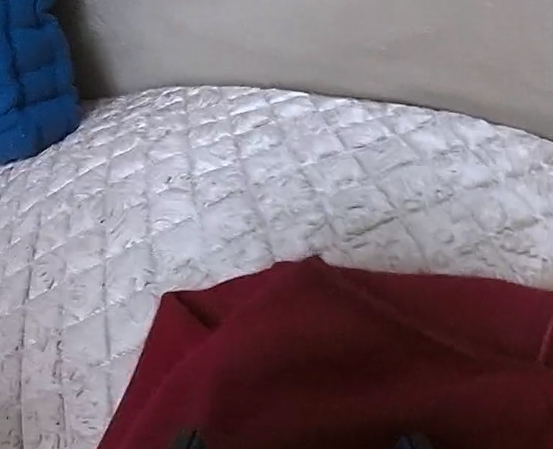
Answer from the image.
Which is closer to the camera if you compare the surface at (28, 265) and the red garment at (317, 380)?
The red garment at (317, 380).

Give me the depth of the surface at (442, 384). (Unit: m)
Approximately 0.126 metres.

Camera-to-surface at (122, 335) range? (Unit: m)
Approximately 0.222 metres.

